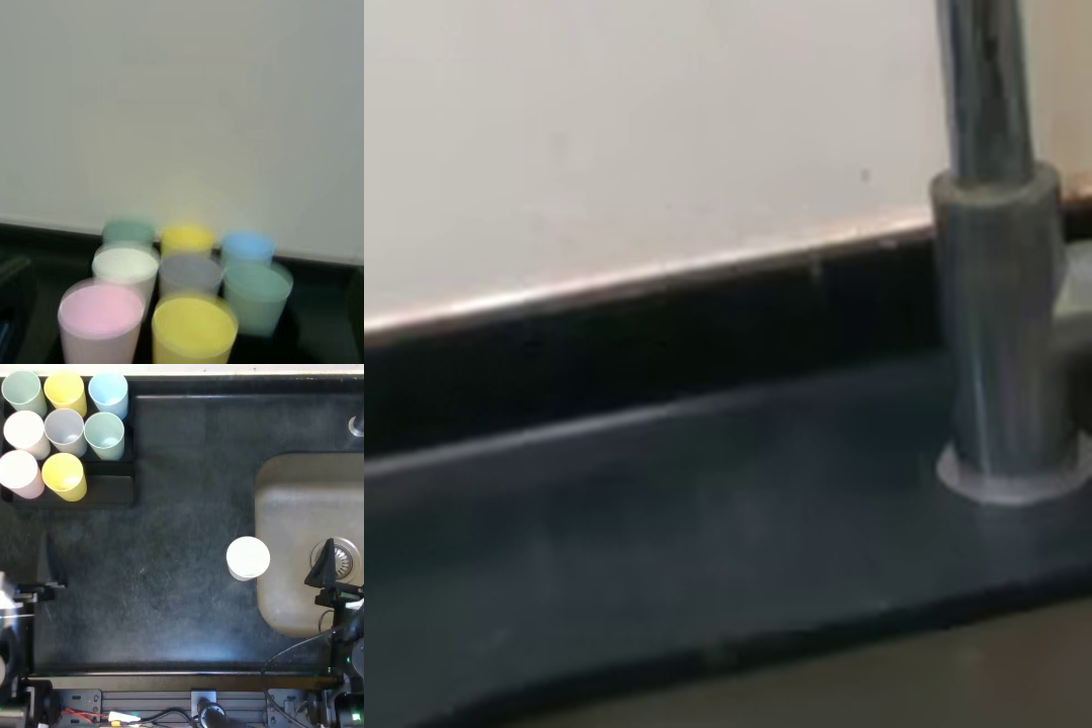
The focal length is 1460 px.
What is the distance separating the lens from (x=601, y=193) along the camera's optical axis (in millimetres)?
497

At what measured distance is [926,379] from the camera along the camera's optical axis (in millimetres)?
504

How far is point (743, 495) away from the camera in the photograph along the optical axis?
459 millimetres

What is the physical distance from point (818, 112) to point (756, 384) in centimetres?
9.7

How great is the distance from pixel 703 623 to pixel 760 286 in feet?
0.459

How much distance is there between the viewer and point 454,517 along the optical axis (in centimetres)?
47.7

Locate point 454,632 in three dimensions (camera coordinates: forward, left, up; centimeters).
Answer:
(42.0, 7.7, -7.6)

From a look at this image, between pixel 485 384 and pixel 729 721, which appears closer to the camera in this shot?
pixel 729 721

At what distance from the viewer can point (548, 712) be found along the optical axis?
1.288 ft

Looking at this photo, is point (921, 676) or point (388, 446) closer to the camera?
point (921, 676)

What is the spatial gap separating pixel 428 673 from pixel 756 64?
0.725ft

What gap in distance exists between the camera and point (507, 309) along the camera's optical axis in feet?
1.637

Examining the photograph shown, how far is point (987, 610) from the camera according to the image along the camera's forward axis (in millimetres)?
398

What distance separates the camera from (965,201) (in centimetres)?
40.5

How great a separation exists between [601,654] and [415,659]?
54 millimetres

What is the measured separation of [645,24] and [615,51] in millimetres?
13

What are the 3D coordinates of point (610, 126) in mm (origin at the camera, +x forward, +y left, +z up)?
(488, 39, 80)

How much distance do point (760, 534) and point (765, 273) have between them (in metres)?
0.104

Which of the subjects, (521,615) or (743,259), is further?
(743,259)

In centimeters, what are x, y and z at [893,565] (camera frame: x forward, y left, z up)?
(41.3, -4.8, -5.7)

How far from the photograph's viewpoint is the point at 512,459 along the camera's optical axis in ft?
1.648
